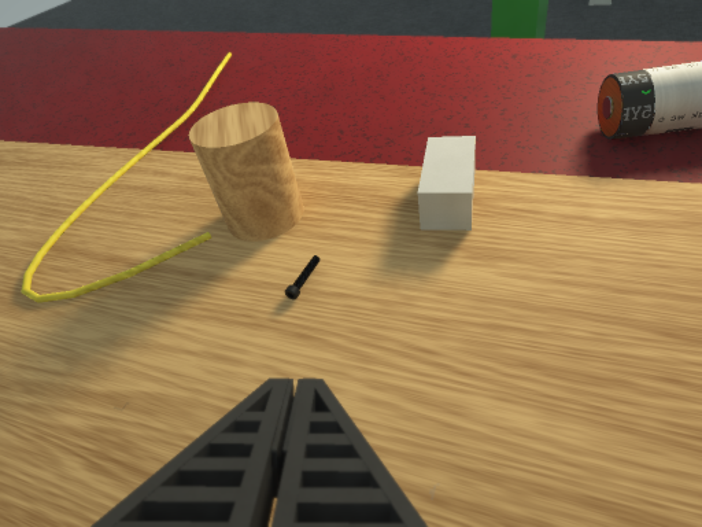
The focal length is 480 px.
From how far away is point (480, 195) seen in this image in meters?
0.241

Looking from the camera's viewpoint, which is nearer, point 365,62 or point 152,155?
point 152,155

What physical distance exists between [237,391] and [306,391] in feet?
0.261

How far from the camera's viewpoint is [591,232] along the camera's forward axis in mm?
210

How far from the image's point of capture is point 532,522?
13.3 centimetres

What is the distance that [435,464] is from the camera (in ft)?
0.487

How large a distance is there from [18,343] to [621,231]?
27.0 centimetres

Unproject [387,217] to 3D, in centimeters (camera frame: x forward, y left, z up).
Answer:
(24.0, -1.8, 2.3)

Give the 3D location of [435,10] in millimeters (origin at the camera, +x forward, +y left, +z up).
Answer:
(2573, -449, 1346)

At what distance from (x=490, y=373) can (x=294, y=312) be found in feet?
0.271

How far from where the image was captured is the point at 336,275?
21.6 centimetres

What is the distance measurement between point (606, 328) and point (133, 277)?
209mm

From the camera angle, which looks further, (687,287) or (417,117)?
(417,117)

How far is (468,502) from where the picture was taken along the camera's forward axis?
139mm

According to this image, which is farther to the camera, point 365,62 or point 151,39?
point 151,39

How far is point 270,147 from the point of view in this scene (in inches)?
8.51

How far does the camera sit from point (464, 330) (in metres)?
0.183
